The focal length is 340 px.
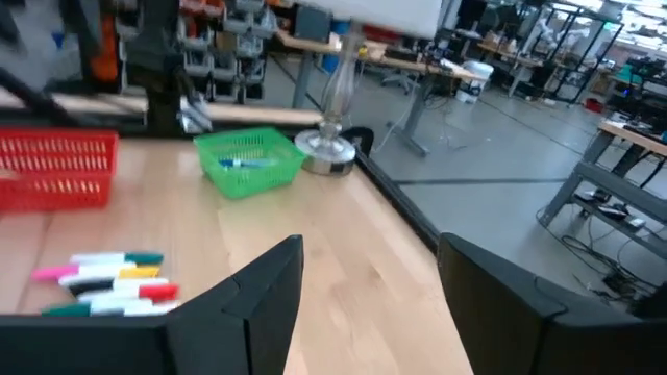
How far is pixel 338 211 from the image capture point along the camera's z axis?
1.811 feet

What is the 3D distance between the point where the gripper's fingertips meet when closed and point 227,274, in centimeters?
32.3

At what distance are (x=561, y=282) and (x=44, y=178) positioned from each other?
239.4cm

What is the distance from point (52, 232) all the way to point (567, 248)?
2.779 meters

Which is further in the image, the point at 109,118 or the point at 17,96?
the point at 109,118

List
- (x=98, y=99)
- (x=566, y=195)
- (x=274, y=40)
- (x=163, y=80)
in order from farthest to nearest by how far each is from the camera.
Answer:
(x=566, y=195)
(x=274, y=40)
(x=98, y=99)
(x=163, y=80)

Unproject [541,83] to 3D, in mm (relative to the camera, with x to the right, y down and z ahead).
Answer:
(3375, -1727, 5451)

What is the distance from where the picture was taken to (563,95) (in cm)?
540.5

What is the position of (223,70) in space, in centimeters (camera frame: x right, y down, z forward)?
(-69.1, -74.0, 208.0)

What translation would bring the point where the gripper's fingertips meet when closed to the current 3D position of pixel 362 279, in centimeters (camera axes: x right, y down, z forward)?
(2.5, 9.9, 32.8)

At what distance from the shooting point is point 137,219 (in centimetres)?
42.7

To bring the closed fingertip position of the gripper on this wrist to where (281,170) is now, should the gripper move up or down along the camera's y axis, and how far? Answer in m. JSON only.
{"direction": "up", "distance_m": 0.050}

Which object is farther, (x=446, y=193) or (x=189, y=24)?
(x=446, y=193)

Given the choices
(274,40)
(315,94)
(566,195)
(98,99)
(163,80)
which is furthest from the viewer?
(315,94)

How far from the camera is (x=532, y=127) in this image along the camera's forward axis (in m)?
4.892

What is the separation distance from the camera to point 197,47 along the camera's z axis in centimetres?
197.0

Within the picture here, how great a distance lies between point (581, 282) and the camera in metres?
2.027

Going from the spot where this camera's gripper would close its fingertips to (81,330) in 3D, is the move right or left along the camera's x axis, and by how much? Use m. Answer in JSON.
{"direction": "left", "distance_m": 0.037}

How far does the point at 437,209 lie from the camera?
2335 mm

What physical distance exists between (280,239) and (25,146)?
357 mm

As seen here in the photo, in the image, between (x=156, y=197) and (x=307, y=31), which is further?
(x=307, y=31)

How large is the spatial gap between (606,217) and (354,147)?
2497 mm

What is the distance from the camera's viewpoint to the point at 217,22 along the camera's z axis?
1.956 metres

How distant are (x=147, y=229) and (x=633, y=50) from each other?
6.436 metres

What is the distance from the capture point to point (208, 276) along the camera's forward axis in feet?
1.252

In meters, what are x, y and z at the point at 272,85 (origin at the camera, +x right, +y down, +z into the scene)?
(-0.609, -1.010, 3.278)

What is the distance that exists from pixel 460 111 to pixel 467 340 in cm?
493.0
